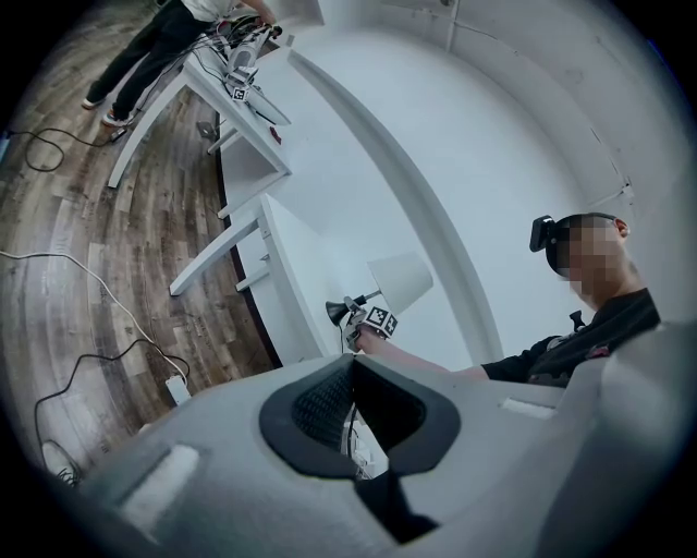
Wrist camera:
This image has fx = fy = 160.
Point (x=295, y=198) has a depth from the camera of 42.2 inches.
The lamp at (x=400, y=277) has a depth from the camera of 19.3 inches.
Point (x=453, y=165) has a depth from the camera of 31.3 inches.
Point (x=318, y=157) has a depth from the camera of 42.1 inches.
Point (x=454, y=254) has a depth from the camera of 35.0 inches.
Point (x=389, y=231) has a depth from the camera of 38.4 inches.
